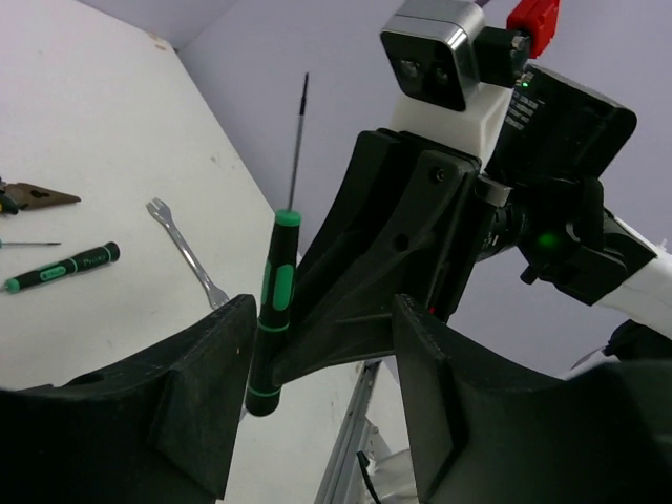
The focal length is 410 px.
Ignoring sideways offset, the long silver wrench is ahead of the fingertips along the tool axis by 0.263 metres.
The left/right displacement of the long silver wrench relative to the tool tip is 0.203 metres left.
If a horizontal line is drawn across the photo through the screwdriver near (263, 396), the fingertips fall above it.
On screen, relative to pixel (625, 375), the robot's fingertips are higher.
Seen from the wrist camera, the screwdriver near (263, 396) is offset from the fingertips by 0.027 metres left.
